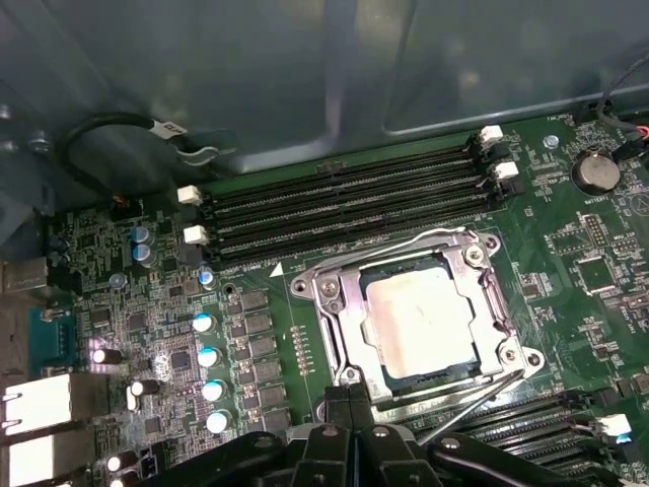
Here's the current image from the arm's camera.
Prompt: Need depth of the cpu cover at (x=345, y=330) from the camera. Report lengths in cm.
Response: 17.6 cm.

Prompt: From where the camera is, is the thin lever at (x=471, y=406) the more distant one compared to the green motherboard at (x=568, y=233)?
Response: No.

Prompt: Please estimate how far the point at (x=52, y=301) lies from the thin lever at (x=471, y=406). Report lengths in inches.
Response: 7.4 in.

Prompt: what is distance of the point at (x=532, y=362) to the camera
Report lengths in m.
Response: 0.177 m.

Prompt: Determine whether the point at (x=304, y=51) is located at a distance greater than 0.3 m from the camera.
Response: No.

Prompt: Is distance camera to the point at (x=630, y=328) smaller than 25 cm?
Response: Yes.

